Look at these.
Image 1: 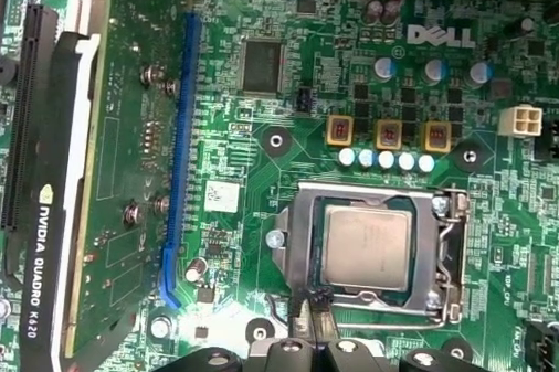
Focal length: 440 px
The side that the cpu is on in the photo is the right.
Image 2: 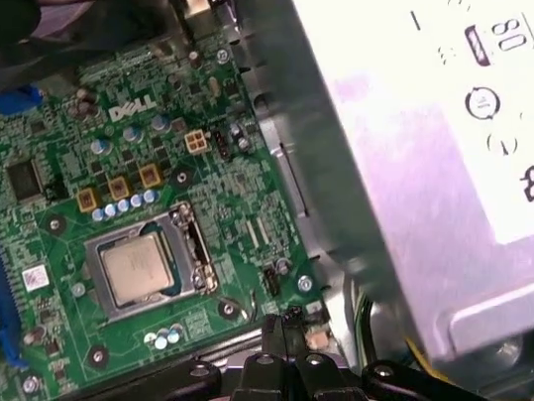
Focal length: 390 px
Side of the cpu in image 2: left.
